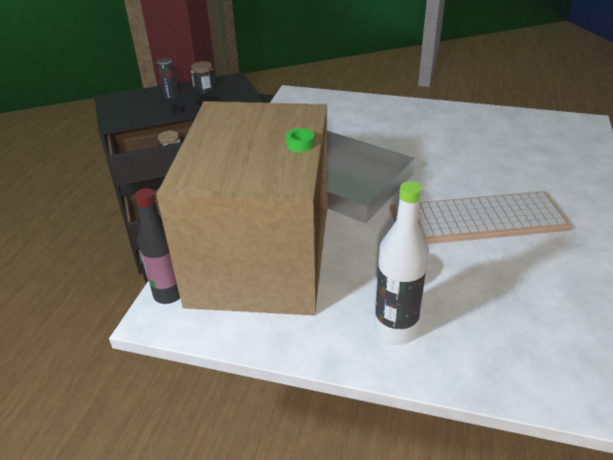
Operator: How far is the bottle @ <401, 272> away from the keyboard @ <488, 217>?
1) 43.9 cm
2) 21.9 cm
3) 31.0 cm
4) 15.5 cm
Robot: 1
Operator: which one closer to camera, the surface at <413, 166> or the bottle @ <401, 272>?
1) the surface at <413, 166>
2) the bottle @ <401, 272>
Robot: 2
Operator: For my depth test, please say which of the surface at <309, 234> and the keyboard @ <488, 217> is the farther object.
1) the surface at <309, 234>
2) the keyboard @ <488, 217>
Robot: 2
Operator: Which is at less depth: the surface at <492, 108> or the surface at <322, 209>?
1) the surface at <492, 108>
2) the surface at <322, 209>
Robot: 2
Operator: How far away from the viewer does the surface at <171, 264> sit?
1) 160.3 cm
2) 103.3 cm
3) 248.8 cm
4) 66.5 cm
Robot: 2
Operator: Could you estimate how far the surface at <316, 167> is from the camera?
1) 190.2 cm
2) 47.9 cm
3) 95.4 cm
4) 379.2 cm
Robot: 3
